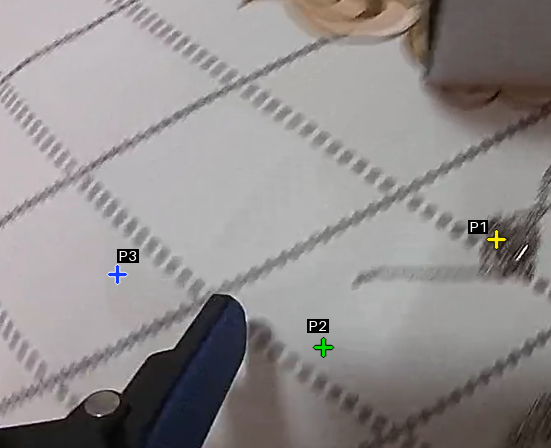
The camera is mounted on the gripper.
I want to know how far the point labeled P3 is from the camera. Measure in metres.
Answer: Around 0.15 m
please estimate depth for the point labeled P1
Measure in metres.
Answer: Around 0.13 m
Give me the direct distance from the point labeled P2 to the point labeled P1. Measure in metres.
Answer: Around 0.06 m
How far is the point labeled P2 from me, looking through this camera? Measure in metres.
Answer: Around 0.14 m
